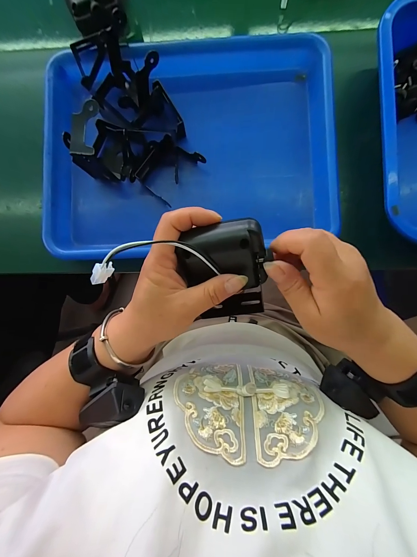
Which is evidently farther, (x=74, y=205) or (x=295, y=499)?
(x=74, y=205)

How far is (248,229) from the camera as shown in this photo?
0.181 meters

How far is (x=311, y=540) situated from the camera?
0.482ft

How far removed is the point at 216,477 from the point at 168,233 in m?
0.179

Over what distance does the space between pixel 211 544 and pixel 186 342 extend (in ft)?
0.878

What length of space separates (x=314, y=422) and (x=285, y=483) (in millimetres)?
50

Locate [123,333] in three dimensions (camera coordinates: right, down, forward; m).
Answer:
(-0.074, 0.048, 0.215)

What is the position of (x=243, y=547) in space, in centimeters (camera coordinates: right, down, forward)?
(2.0, 15.4, 14.1)

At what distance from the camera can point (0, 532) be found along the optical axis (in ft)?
0.453

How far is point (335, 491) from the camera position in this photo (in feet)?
0.542

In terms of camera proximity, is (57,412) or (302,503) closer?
(302,503)

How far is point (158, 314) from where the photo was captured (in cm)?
19.3

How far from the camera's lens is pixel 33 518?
144mm

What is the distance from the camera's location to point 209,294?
19.3 centimetres

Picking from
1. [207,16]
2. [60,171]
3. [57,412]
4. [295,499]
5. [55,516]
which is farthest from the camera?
[207,16]

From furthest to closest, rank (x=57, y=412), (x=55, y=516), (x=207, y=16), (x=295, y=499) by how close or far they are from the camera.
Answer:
(x=207, y=16) → (x=57, y=412) → (x=295, y=499) → (x=55, y=516)

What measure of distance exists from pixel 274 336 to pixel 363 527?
25.3 cm

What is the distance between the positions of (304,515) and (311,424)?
0.058 meters

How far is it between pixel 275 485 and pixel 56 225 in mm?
323

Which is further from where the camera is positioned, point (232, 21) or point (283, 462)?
point (232, 21)

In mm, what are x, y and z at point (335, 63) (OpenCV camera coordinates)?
(166, -280, 319)

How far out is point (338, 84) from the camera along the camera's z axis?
320 millimetres

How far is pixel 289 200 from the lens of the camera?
29.1 centimetres
